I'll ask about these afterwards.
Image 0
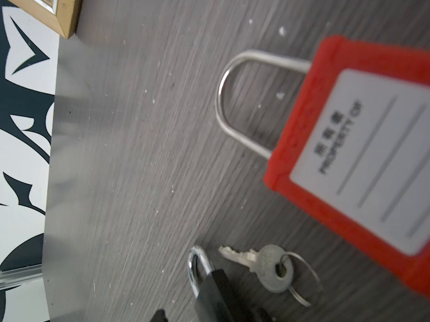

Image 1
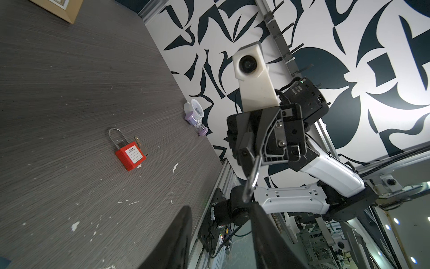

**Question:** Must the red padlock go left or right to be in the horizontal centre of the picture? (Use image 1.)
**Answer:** right

